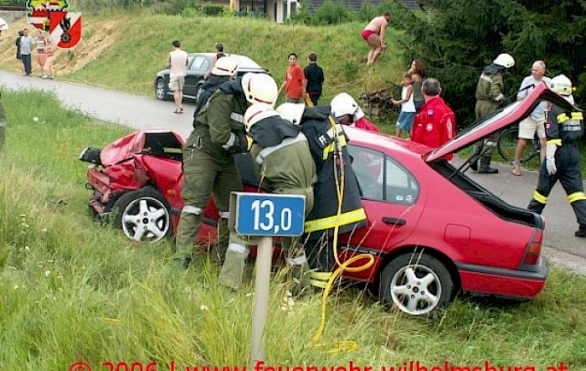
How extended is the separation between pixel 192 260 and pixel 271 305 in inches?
59.1

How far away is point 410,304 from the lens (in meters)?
6.00

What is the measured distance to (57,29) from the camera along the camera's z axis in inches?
433

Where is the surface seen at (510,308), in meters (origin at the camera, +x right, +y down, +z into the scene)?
(1.81, 1.02, 6.39)

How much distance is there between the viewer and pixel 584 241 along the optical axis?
877cm

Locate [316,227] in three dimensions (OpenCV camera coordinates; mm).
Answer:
(176, 320, 5883)

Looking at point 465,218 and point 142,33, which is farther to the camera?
point 142,33

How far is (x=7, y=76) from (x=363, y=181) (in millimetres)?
27506

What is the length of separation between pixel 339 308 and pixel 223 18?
28.5 metres

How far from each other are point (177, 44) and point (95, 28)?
19.3 metres

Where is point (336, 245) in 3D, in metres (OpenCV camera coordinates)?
(0.34, 0.47, 5.98)

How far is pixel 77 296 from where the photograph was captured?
4.57 meters

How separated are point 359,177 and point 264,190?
0.82 metres

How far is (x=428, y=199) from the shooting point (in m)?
6.07

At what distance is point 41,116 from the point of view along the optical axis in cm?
1503

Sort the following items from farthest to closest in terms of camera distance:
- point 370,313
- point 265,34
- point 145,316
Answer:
point 265,34
point 370,313
point 145,316

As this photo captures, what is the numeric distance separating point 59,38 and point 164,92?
1252 centimetres

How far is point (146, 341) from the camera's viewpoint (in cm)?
397

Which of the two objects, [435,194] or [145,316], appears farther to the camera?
[435,194]

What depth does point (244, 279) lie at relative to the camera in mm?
5766

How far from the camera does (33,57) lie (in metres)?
37.5

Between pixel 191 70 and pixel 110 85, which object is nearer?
pixel 191 70

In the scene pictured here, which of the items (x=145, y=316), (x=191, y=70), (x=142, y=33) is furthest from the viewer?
(x=142, y=33)
